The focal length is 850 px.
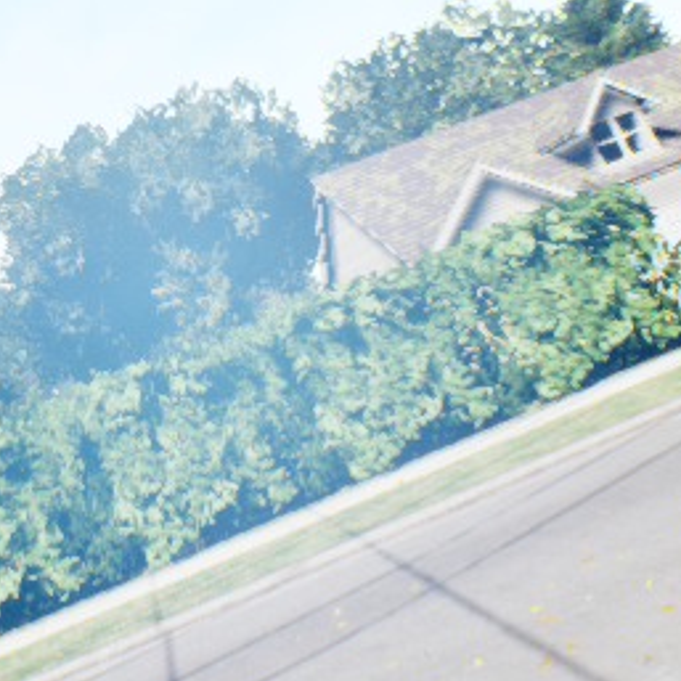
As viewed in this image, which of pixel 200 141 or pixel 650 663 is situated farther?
pixel 200 141

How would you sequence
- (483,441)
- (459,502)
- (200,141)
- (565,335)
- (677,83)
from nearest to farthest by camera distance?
1. (459,502)
2. (483,441)
3. (565,335)
4. (677,83)
5. (200,141)

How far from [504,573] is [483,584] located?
23 centimetres

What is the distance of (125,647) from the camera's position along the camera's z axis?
10552mm

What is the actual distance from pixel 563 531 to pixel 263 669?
3.19m

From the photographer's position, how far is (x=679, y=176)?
28992 mm

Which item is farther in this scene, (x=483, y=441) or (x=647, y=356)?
(x=647, y=356)

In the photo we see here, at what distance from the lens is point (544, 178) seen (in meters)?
27.1

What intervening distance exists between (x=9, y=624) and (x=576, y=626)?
1081cm

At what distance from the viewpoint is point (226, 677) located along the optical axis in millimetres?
8474

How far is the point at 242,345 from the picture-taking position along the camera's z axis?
48.6 ft

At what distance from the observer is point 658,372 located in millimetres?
15181

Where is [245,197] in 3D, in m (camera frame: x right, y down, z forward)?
(-7.91, -11.61, 67.95)

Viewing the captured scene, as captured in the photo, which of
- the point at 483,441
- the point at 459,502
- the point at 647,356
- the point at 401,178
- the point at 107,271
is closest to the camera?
the point at 459,502

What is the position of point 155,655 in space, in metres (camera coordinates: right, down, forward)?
(-2.16, 3.47, 9.93)

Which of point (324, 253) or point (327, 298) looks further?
point (324, 253)

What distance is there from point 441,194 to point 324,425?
14.8 m

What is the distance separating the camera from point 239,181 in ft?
241

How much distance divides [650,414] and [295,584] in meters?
5.23

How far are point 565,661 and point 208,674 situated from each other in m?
3.66

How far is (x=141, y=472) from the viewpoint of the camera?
14.1 m

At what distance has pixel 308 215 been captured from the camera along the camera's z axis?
7986 cm

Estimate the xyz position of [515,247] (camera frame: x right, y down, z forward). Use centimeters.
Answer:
(292, -174, 1603)
